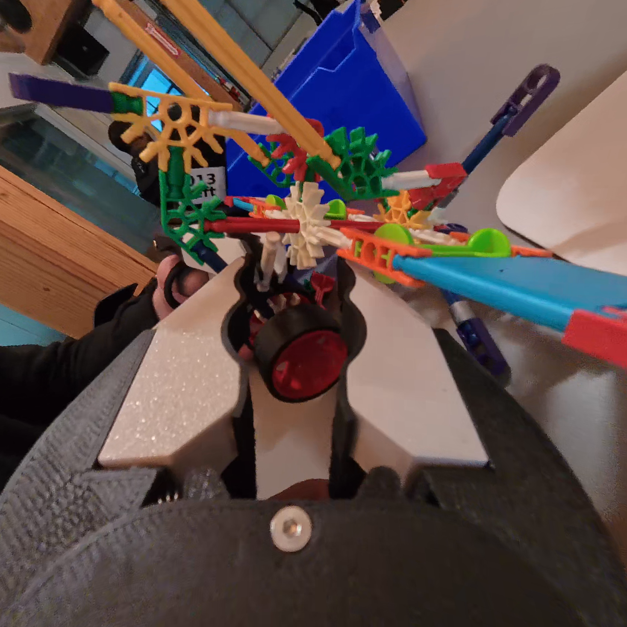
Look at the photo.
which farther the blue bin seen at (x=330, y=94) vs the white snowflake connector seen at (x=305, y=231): The blue bin.
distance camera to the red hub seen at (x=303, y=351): 6.1 inches.
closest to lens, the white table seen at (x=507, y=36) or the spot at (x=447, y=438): The spot at (x=447, y=438).
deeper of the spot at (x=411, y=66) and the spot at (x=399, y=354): The spot at (x=411, y=66).
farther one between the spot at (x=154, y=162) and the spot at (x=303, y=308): The spot at (x=154, y=162).
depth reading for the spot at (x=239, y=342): 4.2 inches.
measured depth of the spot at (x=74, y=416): 2.7 inches.
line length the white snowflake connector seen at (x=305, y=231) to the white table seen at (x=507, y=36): 11.4 inches.
